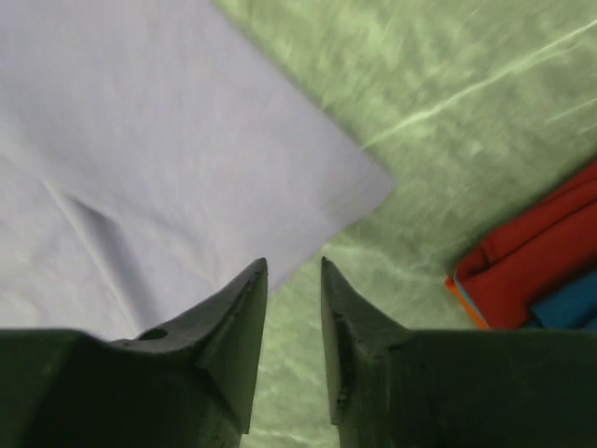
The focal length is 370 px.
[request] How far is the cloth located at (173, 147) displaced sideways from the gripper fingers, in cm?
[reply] Looks like 6.9 centimetres to the left.
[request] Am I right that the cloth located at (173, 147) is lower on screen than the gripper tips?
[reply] No.
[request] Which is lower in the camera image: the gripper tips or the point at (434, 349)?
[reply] The point at (434, 349) is lower in the camera image.
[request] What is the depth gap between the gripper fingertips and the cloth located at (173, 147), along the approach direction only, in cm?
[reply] 7.9 centimetres.
